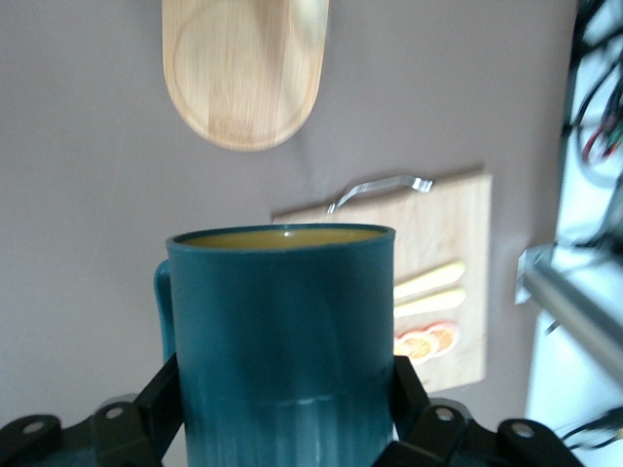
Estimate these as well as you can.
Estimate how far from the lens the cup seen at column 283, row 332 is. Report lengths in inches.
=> About 4.0 inches.
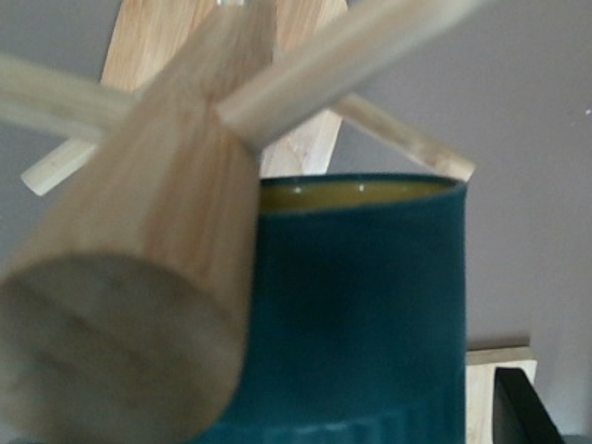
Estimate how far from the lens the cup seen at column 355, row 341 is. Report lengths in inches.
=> About 3.7 inches.
